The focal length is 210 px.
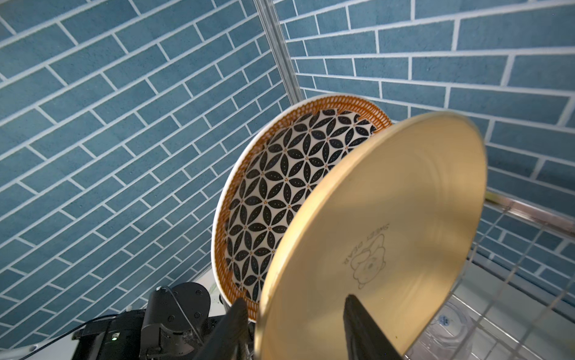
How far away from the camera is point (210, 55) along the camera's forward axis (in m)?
0.529

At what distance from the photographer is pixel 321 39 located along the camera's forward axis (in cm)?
47.4

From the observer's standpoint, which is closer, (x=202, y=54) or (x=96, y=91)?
(x=96, y=91)

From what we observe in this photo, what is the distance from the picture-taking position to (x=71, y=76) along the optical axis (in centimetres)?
41.9

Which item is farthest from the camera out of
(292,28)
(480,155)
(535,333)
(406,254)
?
(292,28)

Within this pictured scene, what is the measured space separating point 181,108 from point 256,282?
1.626ft

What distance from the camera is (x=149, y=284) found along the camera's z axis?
0.653m

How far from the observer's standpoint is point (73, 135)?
0.447 m

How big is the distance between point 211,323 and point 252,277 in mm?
137

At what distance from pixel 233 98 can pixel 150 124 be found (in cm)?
21.6

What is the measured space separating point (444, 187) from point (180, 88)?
0.567 metres

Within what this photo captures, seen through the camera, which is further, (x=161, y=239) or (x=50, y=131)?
(x=161, y=239)

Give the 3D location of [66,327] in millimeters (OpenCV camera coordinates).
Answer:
(-611, 379, 570)

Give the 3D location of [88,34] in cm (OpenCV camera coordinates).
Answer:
(-37.4, -25.6, 41.2)

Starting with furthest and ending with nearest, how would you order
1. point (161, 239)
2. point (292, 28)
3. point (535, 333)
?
point (161, 239), point (292, 28), point (535, 333)

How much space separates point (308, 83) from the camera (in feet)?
1.998

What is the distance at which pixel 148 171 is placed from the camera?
545mm

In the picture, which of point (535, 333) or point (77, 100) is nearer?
point (535, 333)

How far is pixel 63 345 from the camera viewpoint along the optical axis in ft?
0.803

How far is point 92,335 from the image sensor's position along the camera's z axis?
251 mm

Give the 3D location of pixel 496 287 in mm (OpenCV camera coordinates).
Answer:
(411, 196, 384)

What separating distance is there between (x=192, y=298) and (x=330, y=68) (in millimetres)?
508

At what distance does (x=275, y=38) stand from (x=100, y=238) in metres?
0.673
